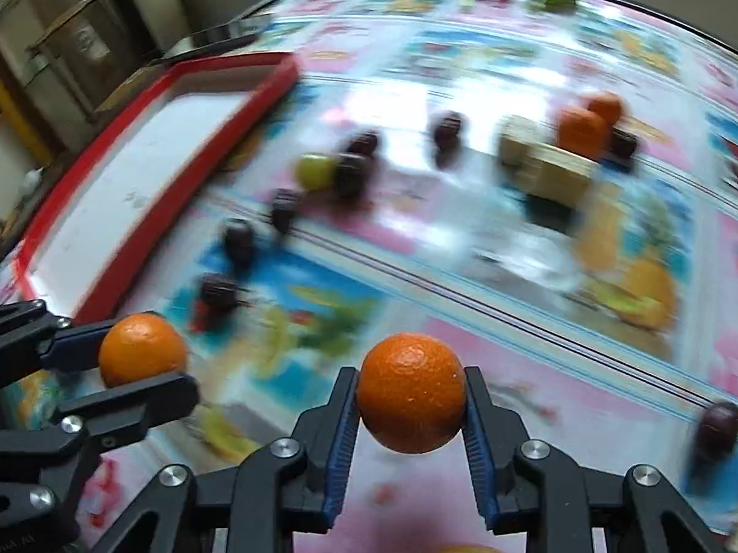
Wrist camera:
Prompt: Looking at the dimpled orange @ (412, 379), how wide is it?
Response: I'd put it at 3 cm.

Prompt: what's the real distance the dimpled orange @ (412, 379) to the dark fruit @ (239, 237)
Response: I get 14 cm.

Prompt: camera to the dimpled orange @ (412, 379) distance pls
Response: Estimated at 10 cm.

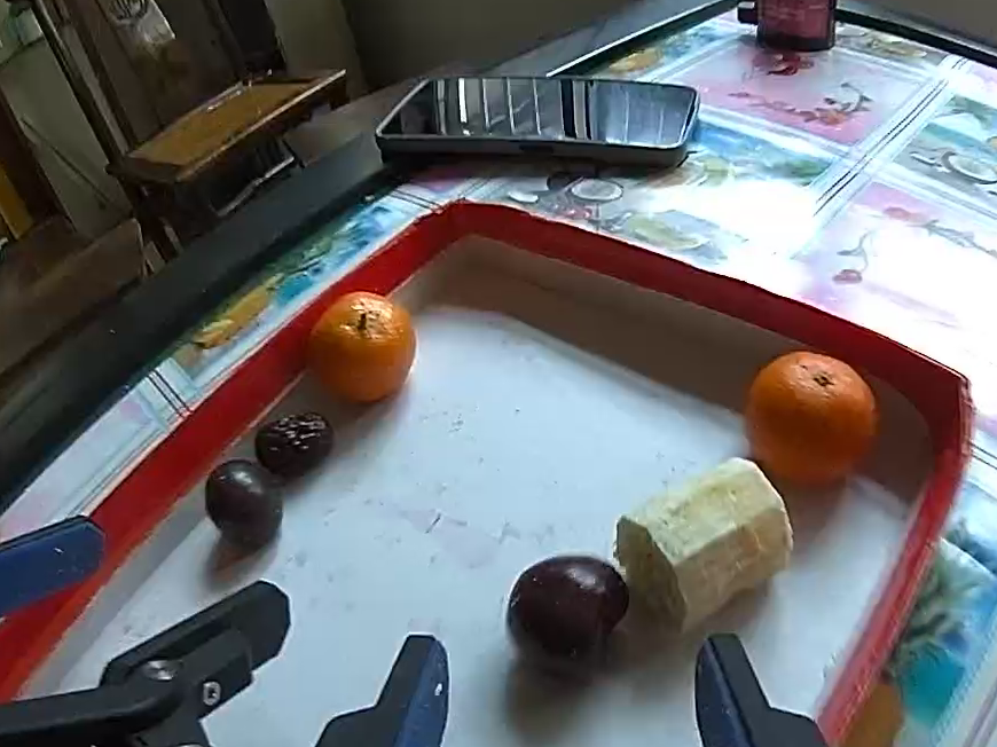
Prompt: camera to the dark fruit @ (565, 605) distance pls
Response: Estimated at 16 cm.

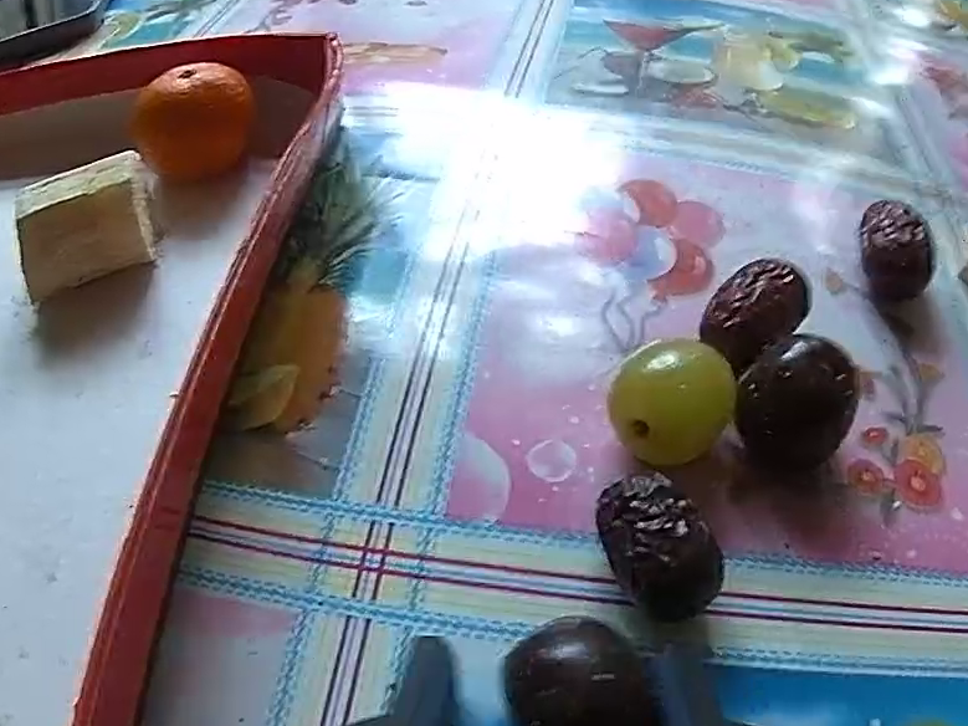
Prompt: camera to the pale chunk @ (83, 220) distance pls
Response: Estimated at 15 cm.

